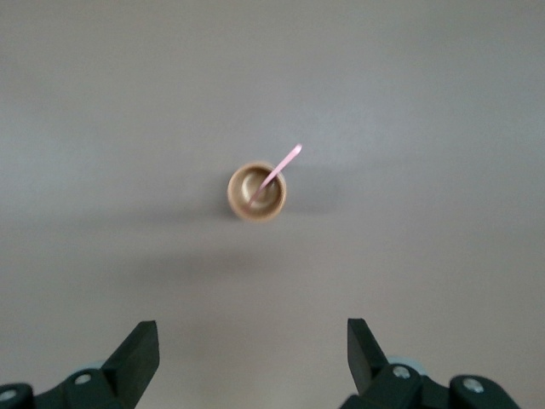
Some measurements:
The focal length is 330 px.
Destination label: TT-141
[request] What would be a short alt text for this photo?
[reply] Pink stick in a round tan cup
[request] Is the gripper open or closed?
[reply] The gripper is open, with its two fingers spread apart.
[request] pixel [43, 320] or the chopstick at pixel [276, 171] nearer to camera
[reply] the chopstick at pixel [276, 171]
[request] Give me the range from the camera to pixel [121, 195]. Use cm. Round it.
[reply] 58 cm
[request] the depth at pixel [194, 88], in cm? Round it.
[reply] 56 cm
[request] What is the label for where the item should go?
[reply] The destination label is TT-141.
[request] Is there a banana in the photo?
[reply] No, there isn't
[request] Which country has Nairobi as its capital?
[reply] Kenya
